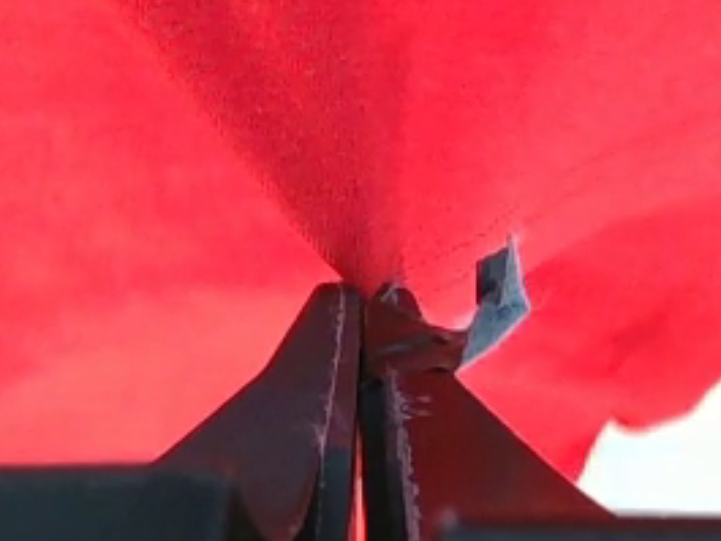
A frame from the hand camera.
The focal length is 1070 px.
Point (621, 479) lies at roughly thirty centimetres from the camera.
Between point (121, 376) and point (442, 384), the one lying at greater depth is point (121, 376).
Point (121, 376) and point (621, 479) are fourteen centimetres apart.
